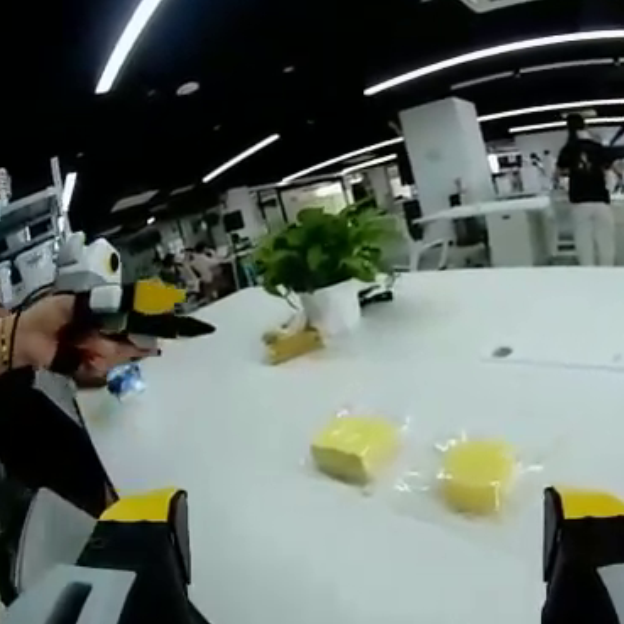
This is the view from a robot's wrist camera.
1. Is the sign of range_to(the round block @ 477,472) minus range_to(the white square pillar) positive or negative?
negative
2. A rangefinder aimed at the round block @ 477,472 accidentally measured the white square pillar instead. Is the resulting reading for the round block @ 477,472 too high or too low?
too high
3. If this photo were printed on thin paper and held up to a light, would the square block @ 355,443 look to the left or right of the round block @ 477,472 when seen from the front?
left
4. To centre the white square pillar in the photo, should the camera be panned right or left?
right
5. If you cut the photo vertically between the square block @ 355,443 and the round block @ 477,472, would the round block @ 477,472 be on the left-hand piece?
no
